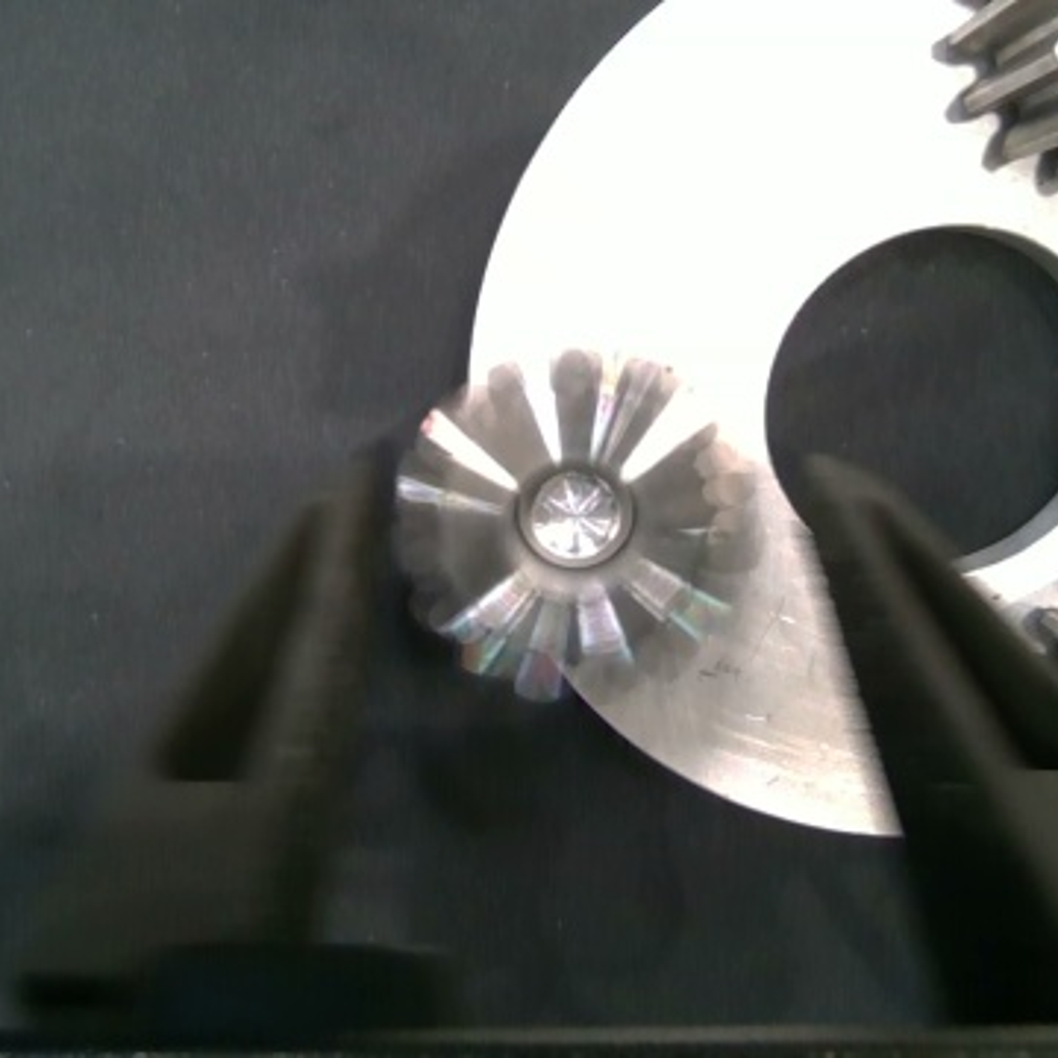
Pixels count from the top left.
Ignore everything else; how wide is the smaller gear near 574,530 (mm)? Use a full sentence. For the smaller gear near 574,530, the width is 50 millimetres.
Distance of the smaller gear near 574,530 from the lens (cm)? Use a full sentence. The estimated depth of the smaller gear near 574,530 from the camera is 12.5 centimetres.
